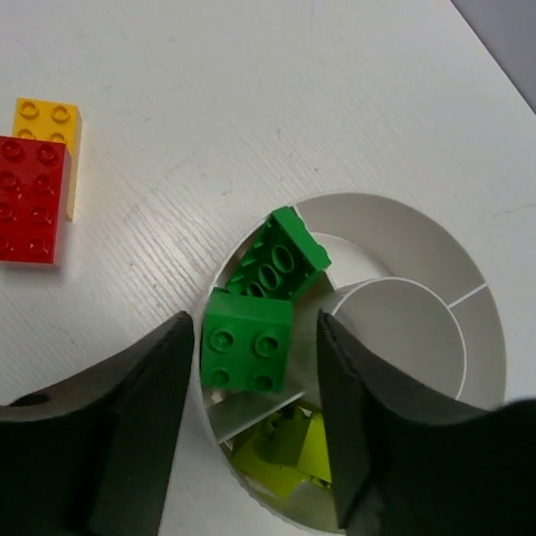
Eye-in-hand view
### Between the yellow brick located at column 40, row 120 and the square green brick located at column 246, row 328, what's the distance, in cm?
17.9 cm.

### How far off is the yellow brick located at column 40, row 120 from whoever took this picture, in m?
0.240 m.

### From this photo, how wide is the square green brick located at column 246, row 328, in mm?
31 mm.

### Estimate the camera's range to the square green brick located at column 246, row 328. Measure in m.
0.159 m.

